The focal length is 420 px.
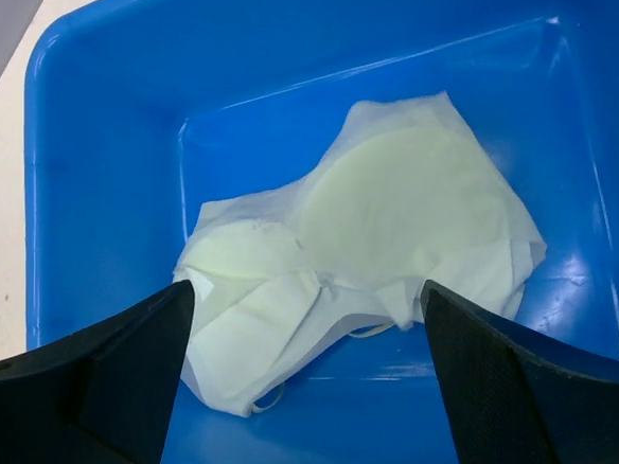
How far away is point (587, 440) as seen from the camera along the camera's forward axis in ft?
0.201

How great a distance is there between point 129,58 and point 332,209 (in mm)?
188

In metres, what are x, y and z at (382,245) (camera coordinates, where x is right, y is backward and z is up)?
(0.046, -0.263, -0.008)

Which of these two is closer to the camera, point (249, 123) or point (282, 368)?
point (282, 368)

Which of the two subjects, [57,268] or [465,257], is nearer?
[465,257]

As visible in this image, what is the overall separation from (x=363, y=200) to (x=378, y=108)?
0.066 metres

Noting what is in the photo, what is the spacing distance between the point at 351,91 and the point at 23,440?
30.6 centimetres

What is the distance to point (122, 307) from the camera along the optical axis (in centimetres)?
31.8

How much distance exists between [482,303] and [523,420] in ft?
0.582

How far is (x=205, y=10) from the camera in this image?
26.3 cm

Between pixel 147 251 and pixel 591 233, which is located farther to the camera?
pixel 147 251

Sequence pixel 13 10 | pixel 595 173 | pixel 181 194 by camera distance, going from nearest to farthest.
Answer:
pixel 595 173 → pixel 181 194 → pixel 13 10

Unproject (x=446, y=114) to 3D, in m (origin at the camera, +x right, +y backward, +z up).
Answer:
(0.086, -0.260, 0.073)

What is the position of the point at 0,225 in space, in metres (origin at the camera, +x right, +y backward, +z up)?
(-0.368, -0.489, 0.008)

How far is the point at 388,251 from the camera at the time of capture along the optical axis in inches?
10.32

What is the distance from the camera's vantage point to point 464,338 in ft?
0.359

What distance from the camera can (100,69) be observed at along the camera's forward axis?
307 millimetres

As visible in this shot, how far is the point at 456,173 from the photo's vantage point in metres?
0.249

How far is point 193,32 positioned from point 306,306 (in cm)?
20.1

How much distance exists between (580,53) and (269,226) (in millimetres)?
227

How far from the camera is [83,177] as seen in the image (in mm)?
306

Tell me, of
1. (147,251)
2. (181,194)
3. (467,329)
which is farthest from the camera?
(181,194)

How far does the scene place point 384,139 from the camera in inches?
10.63
